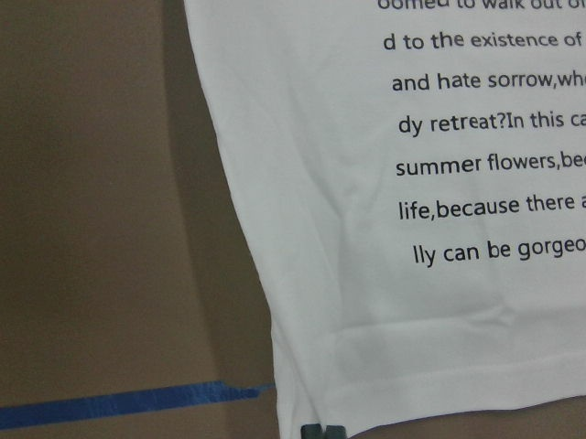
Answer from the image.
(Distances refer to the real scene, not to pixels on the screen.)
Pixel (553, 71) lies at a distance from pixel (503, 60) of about 3.0 centimeters.
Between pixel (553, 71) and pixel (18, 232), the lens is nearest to pixel (18, 232).
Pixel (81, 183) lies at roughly 20.2 centimeters from the camera.
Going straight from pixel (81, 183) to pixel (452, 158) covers 18.4 centimeters.
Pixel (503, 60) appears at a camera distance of 22.8 centimeters.
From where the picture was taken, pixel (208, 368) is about 20.1 centimeters away.
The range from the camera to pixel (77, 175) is 20.3 centimeters.
